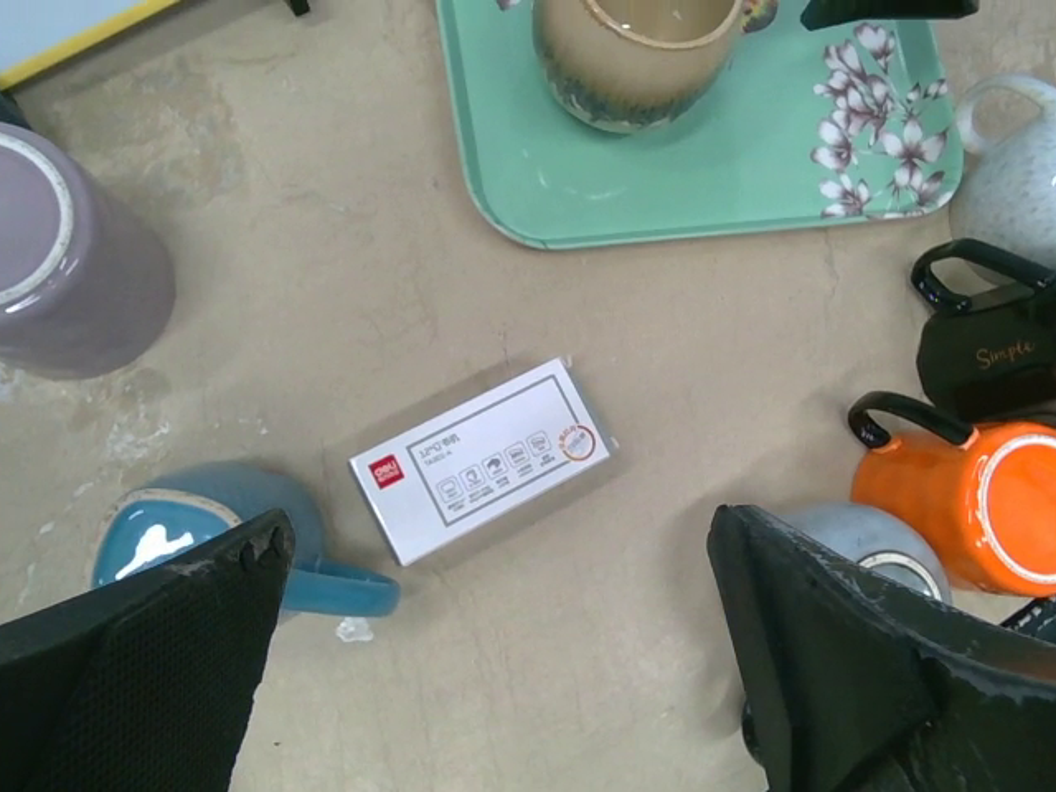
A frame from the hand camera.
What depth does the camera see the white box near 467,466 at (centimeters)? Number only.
33.0

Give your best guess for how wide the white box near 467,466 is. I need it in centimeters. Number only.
5.3

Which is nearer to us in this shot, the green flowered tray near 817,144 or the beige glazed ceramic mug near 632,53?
beige glazed ceramic mug

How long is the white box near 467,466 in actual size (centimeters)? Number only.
11.0

